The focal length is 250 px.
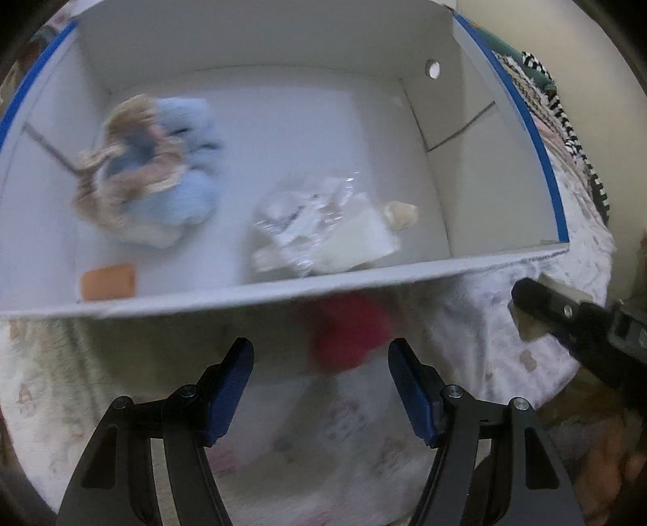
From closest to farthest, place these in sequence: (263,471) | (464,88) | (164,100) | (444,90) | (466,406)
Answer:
(466,406)
(164,100)
(263,471)
(464,88)
(444,90)

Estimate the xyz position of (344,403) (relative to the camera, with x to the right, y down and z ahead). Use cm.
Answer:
(1.5, 8.1, 14.4)

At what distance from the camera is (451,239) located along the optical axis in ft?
0.678

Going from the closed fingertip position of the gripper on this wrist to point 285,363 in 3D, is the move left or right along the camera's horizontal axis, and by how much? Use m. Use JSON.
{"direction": "left", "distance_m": 0.021}

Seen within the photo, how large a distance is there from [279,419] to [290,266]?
0.303 ft

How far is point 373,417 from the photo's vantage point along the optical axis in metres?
0.143

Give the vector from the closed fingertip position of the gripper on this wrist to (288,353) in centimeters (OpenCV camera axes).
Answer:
(-2.0, 1.4, 1.7)

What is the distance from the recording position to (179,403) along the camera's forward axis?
6.5 cm

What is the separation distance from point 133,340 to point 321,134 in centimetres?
21.0

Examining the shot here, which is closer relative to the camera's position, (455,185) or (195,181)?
(195,181)

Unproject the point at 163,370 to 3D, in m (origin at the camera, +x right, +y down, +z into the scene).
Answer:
(-0.099, 0.060, 0.125)

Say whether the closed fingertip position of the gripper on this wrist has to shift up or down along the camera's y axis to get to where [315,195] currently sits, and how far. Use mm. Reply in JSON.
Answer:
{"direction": "up", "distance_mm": 84}

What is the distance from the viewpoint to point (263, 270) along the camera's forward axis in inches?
5.81

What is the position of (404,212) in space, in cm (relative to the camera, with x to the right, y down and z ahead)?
(5.3, -4.0, 14.8)

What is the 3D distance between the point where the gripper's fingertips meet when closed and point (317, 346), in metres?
0.025

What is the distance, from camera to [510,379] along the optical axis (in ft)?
0.580

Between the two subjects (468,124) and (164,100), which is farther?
(468,124)

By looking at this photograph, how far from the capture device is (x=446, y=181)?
0.644 ft

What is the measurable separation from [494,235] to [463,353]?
9.6 centimetres

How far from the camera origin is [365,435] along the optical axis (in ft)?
0.448

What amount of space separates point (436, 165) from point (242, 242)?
0.611 feet

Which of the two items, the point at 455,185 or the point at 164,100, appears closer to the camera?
the point at 164,100

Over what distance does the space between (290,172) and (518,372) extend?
11.20 inches

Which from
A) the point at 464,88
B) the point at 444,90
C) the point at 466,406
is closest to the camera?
the point at 466,406

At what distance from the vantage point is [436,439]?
0.059 m

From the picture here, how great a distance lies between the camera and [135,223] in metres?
0.109

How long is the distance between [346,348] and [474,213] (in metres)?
0.150
